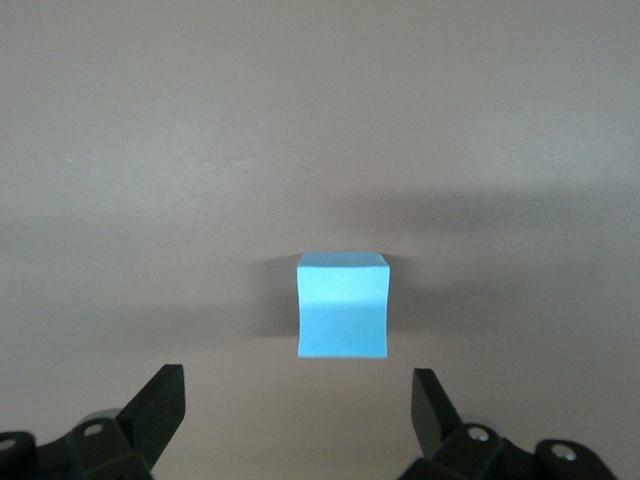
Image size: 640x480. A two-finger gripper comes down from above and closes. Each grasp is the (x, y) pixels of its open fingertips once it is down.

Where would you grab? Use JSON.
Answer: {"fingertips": [[286, 299], [395, 299]]}

